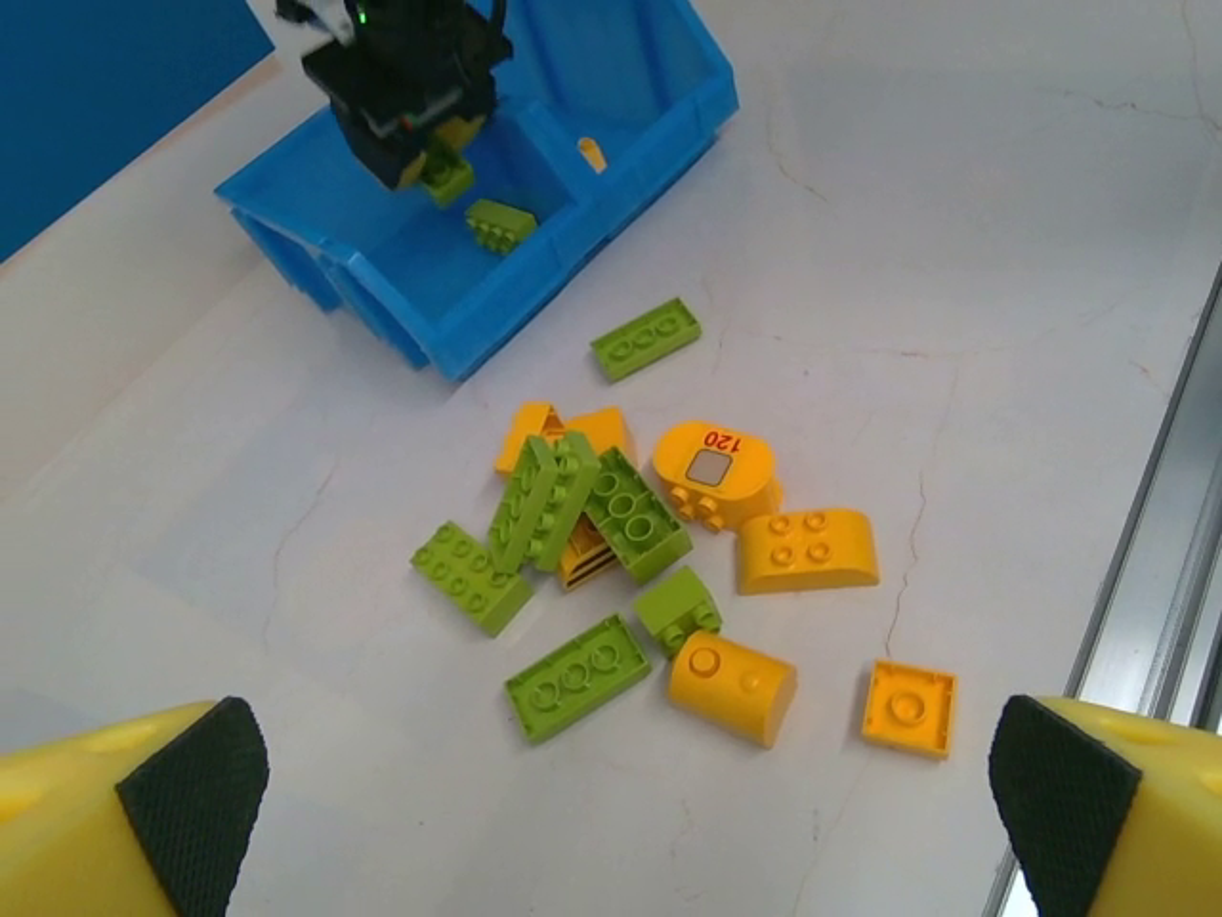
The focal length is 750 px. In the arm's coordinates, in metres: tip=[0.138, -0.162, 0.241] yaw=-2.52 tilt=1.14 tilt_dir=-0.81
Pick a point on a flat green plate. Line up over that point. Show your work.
Flat green plate: pixel (646, 339)
Where the gripper would land: below the image
Offset right in the image: about -0.050 m
Offset up in the image: about 0.317 m
Image right, in the arm's axes = (cos(yaw), sin(yaw)) = (cos(-2.52), sin(-2.52)) = (-0.813, -0.582)
Image up, in the arm's axes = (-sin(yaw), cos(yaw)) = (0.582, -0.813)
Move = offset right * image right + offset up * image up = -0.050 * (-0.813, -0.582) + 0.317 * (0.582, -0.813) = (0.225, -0.229) m
New position = tip + move = (0.138, -0.162) + (0.225, -0.229) = (0.363, -0.391) m
Length of the move = sqrt(0.225^2 + (-0.229)^2) = 0.321 m
Lined up already (within 0.02 m)? 0.321 >= 0.02, so no
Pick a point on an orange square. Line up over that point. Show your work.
Orange square: pixel (905, 703)
Where the gripper would land: below the image
Offset right in the image: about 0.050 m
Offset up in the image: about 0.078 m
Image right, in the arm's axes = (cos(yaw), sin(yaw)) = (cos(-2.52), sin(-2.52)) = (-0.813, -0.582)
Image up, in the arm's axes = (-sin(yaw), cos(yaw)) = (0.582, -0.813)
Move = offset right * image right + offset up * image up = 0.050 * (-0.813, -0.582) + 0.078 * (0.582, -0.813) = (0.005, -0.093) m
New position = tip + move = (0.138, -0.162) + (0.005, -0.093) = (0.143, -0.255) m
Length of the move = sqrt(0.005^2 + (-0.093)^2) = 0.093 m
Lined up already (within 0.02 m)? 0.093 >= 0.02, so no
